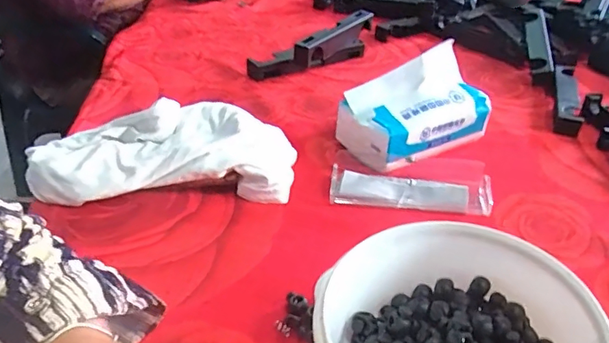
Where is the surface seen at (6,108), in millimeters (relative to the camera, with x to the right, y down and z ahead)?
(-582, -119, 1050)

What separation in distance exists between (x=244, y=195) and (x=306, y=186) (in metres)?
0.06

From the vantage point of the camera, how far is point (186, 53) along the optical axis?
79.4cm

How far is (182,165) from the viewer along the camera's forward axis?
1.503 feet

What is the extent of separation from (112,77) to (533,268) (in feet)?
1.97

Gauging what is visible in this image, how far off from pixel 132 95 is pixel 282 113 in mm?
195

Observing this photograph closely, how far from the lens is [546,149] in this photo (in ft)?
1.77

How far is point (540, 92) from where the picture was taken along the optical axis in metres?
0.68

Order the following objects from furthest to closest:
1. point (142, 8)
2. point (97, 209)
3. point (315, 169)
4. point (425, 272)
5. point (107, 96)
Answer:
point (142, 8) → point (107, 96) → point (315, 169) → point (97, 209) → point (425, 272)

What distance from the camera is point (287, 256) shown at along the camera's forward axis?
1.341ft

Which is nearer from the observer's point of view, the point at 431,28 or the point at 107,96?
the point at 107,96

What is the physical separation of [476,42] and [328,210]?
551mm

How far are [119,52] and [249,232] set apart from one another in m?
0.49

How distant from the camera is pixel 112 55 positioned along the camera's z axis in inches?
30.86

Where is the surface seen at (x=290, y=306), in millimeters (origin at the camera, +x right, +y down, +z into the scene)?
(-10, 100, 351)

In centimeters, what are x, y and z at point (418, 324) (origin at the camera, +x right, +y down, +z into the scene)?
(7.4, 9.9, 30.1)

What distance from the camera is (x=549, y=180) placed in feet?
1.60

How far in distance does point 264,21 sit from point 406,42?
10.74 inches

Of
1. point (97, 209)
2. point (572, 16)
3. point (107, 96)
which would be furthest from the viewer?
point (572, 16)

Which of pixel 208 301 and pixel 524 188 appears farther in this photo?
pixel 524 188

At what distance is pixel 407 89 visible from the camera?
0.52 m

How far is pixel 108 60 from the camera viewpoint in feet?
2.49

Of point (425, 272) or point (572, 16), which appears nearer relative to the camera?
point (425, 272)
